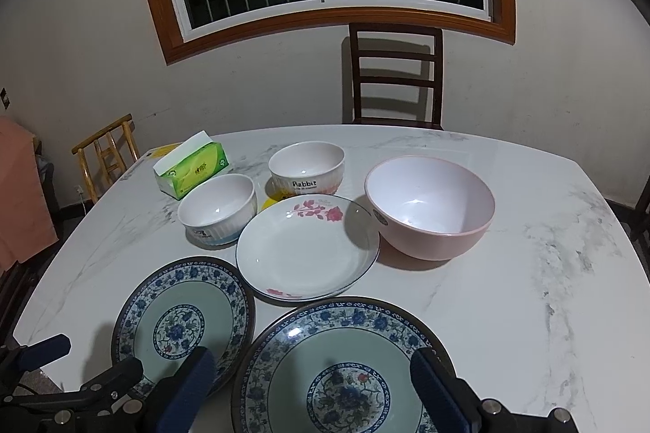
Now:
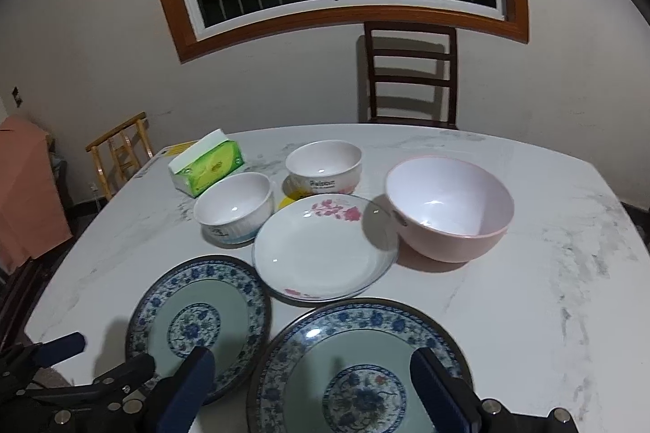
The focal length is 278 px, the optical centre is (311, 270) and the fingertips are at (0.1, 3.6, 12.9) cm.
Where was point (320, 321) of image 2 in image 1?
[302, 321]
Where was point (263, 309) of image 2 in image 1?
[246, 310]
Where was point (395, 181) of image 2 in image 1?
[376, 181]
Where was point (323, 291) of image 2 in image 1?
[305, 291]
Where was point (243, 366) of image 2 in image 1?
[227, 366]
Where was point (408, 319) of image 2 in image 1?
[390, 317]
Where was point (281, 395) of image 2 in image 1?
[265, 394]
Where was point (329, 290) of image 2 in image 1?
[311, 290]
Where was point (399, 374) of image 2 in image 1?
[382, 371]
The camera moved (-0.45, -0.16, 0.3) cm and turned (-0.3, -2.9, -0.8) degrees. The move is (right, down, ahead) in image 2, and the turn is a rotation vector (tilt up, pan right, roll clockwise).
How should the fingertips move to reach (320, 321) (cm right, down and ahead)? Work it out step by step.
Same point in image 1: (302, 321)
Lens distortion: small
Without the rotation = (302, 321) rotated by (0.3, 2.9, 0.8) degrees = (315, 319)
Disparity in x = 315 - 320 = -5 px, too small to triangulate
Depth by eye ~ 26.7 cm
Right of the camera = (x - centre x) * depth / focal length = (320 - 311) * 26.7 / 278 = 0.9 cm
Down from the camera = (y - centre y) * depth / focal length = (321 - 270) * 26.7 / 278 = 4.9 cm
From the fingertips = (right, down, depth) - fingertips = (0.9, 4.9, 26.7) - (0.1, 3.6, 12.9) = (0.8, 1.3, 13.8) cm
Between the fingers? no
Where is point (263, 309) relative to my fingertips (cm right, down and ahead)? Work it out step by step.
Same point in image 1: (246, 310)
Lens distortion: small
Without the rotation = (246, 310) rotated by (0.3, 2.9, 0.8) degrees = (260, 307)
Disparity in x = 260 - 263 = -3 px, too small to triangulate
Depth by eye ~ 28.7 cm
Right of the camera ~ -5.1 cm
Down from the camera ~ 4.1 cm
From the fingertips = (right, down, depth) - fingertips = (-5.1, 4.1, 28.7) - (0.1, 3.6, 12.9) = (-5.2, 0.5, 15.8) cm
Between the fingers? no
